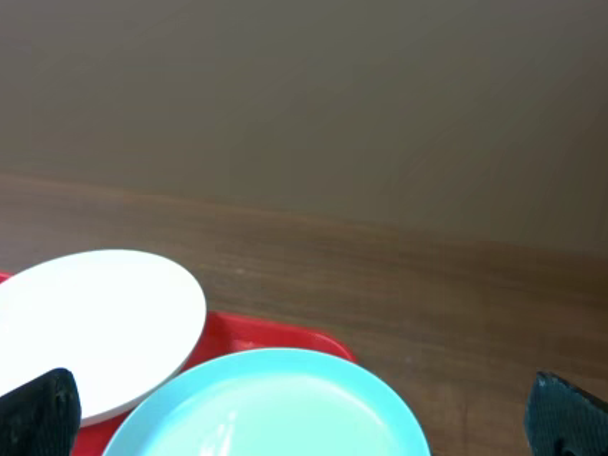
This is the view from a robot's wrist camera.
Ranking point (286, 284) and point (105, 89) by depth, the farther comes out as point (105, 89).
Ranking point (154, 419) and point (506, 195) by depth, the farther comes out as point (506, 195).
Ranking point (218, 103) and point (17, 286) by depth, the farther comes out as point (218, 103).
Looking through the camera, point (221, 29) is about 22.1 inches away.
